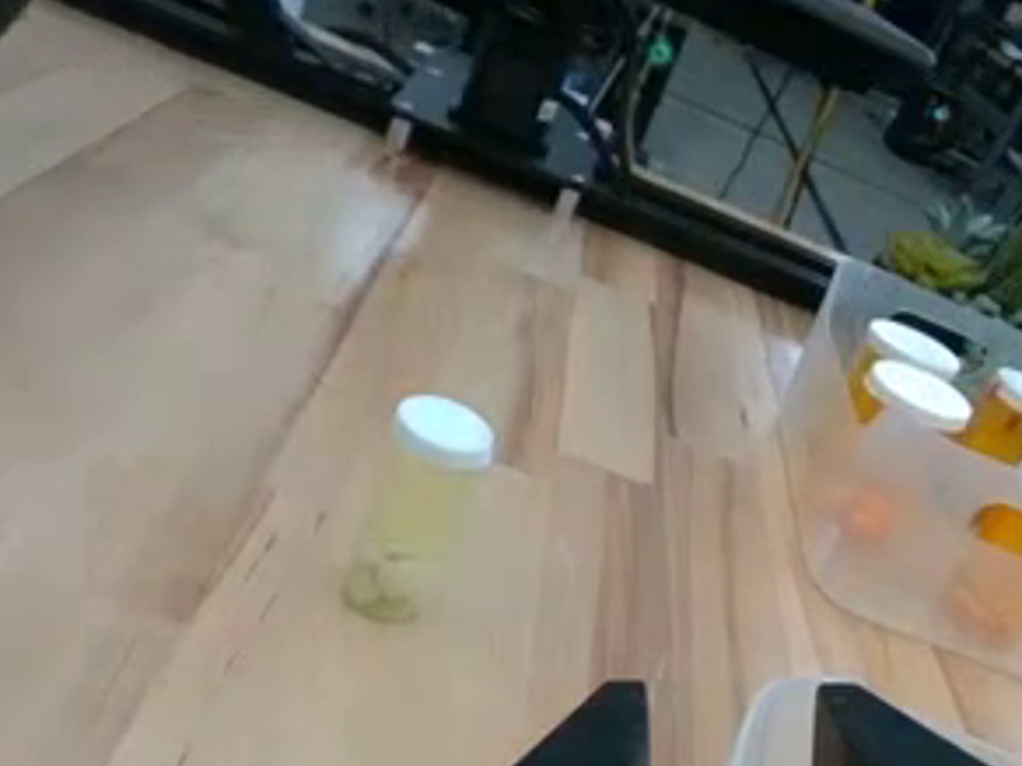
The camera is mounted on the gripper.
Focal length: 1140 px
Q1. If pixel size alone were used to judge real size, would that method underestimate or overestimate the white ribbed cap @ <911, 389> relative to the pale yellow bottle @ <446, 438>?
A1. Underestimate.

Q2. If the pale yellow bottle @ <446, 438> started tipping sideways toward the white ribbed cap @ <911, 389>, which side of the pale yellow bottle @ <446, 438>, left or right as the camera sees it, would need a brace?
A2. Right.

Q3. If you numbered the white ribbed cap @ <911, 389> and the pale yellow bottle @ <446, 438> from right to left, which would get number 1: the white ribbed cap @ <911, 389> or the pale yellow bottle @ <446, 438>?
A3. The white ribbed cap.

